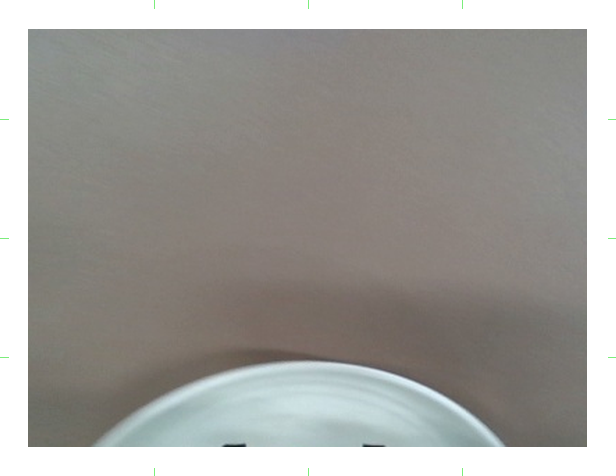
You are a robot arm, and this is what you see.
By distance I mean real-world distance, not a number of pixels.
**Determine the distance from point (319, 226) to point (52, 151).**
10 centimetres

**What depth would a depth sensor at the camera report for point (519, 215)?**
21 centimetres

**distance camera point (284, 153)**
20 centimetres

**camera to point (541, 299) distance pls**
21 centimetres

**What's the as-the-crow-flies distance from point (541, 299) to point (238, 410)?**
13 centimetres

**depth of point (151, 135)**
20 centimetres

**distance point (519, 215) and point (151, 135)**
14 centimetres

